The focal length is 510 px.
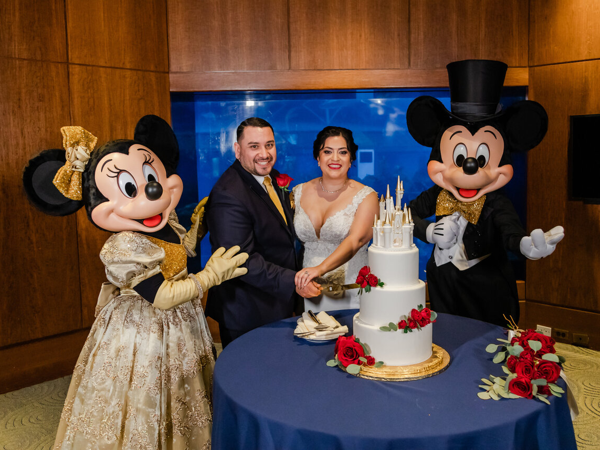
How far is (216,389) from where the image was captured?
163cm

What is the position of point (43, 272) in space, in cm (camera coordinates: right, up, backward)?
(-167, -31, -329)

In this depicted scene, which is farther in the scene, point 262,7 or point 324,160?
point 262,7

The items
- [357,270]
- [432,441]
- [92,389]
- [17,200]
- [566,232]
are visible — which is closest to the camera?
[432,441]

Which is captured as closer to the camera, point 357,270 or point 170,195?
point 170,195

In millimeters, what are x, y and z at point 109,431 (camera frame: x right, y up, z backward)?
(-736, -801, -1958)

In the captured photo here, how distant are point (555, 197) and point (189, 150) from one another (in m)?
2.81

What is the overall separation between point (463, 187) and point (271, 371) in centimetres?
152

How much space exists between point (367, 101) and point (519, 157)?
1.33 metres

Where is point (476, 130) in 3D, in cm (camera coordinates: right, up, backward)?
(92, 49, -263)

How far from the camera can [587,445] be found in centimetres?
251

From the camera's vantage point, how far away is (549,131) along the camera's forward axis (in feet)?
12.3

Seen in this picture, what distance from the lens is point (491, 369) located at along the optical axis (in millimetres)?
1666

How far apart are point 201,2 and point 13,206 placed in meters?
1.93

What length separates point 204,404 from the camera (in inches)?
82.7

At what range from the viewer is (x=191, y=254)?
2466mm

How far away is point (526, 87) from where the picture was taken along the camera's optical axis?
3.87 meters

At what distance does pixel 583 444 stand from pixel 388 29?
115 inches

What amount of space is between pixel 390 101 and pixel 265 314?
7.73 feet

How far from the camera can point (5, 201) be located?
3.11m

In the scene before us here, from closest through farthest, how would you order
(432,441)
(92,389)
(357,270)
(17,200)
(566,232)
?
(432,441) → (92,389) → (357,270) → (17,200) → (566,232)

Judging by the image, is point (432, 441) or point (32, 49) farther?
point (32, 49)

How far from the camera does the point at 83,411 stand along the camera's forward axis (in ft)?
6.53
